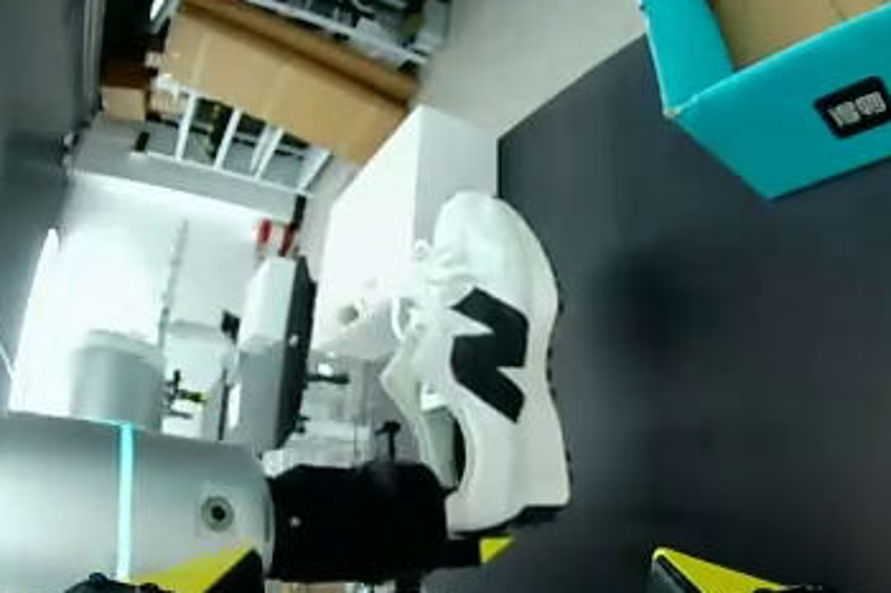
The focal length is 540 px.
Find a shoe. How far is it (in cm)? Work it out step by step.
Pixel: (474, 309)
Endpoints: (387, 367), (547, 357)
Apparent size = √((547 − 387)² + (367 − 357)²) = 160 px
Real size ≈ 12.6 cm
Depth = focal length × real size ÷ apparent size = 540 × 12.6 ÷ 160 = 42.5 cm
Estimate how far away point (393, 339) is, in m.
0.89
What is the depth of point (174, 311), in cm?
432.8
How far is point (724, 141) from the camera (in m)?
0.34
